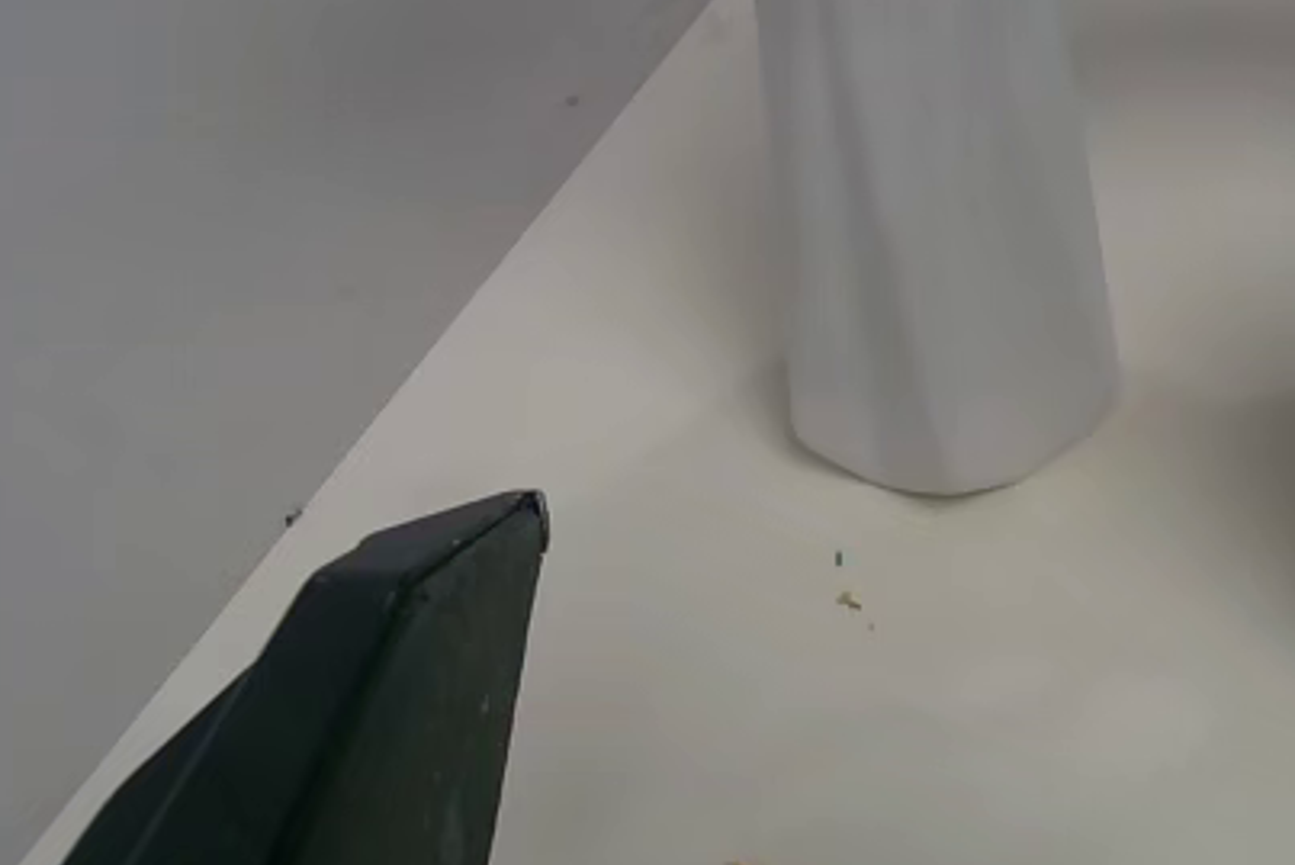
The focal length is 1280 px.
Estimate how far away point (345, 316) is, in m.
0.370
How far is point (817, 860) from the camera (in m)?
0.239
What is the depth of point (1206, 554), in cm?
26.9
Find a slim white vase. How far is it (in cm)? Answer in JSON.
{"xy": [952, 326], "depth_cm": 26.2}
